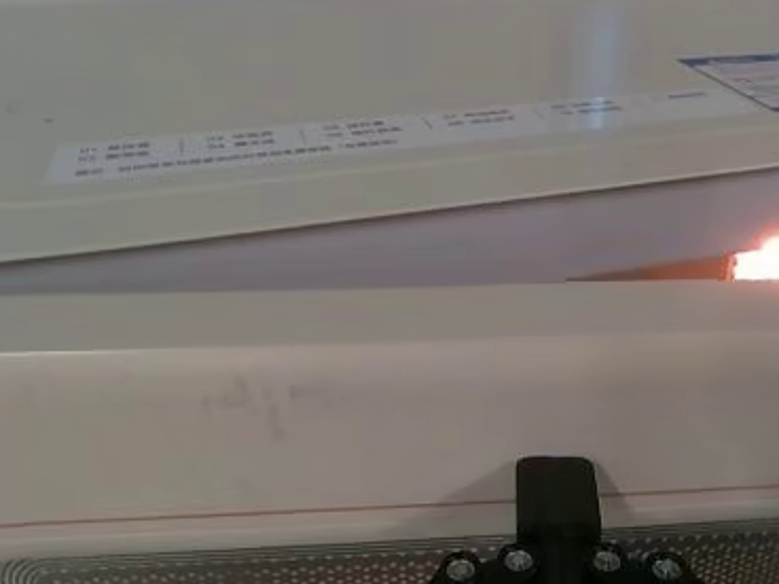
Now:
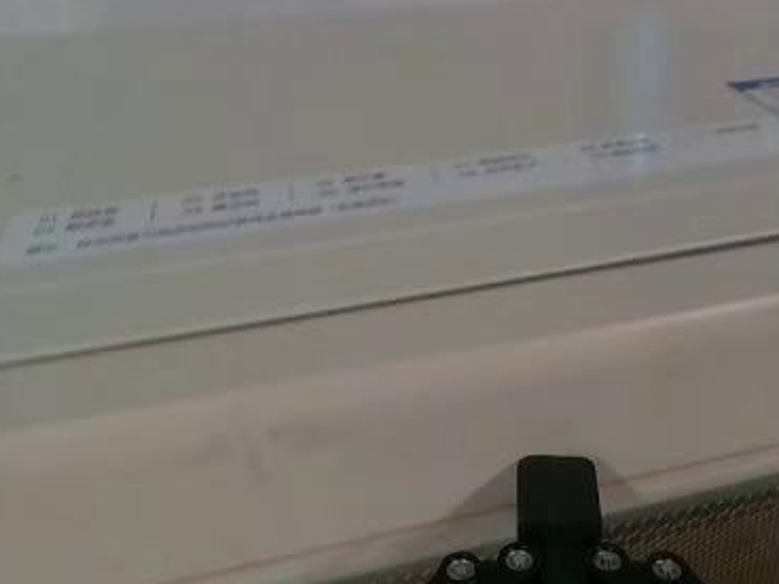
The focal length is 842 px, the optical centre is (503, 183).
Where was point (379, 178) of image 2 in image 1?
[379, 125]
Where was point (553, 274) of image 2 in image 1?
[531, 196]
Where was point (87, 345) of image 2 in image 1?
[144, 240]
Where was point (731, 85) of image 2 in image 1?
[682, 61]
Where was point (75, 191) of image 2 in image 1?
[106, 130]
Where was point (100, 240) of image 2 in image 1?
[138, 166]
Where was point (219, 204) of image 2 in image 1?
[239, 141]
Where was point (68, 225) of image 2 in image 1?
[108, 155]
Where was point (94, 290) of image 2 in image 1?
[142, 202]
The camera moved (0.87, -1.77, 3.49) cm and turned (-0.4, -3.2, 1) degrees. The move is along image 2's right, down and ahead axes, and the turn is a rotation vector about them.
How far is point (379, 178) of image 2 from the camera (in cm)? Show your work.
Match in image 1: (379, 125)
Lens distortion: small
Without the rotation = (379, 125) rotated by (0.4, 3.2, -1) degrees = (426, 121)
Disparity in y = 121 - 178 = -57 px
Pixels from centre = 121 - 183 = -62 px
Depth = (focal length * move down - pixels from centre * move ahead) / disparity = (842 * (-1.77) - (-62) * 3.49) / (-57) = (-1490.34 - (-216.38)) / (-57) = -1273.96 / (-57) = 22.4 cm
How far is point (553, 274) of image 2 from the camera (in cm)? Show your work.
Match in image 1: (531, 196)
Lens distortion: small
Without the rotation = (531, 196) rotated by (0.4, 3.2, -1) degrees = (578, 189)
Disparity in y = 189 - 274 = -85 px
Pixels from centre = 189 - 183 = 6 px
Depth = (focal length * move down - pixels from centre * move ahead) / disparity = (842 * (-1.77) - 6 * 3.49) / (-85) = (-1490.34 - 20.94) / (-85) = -1511.28 / (-85) = 17.8 cm
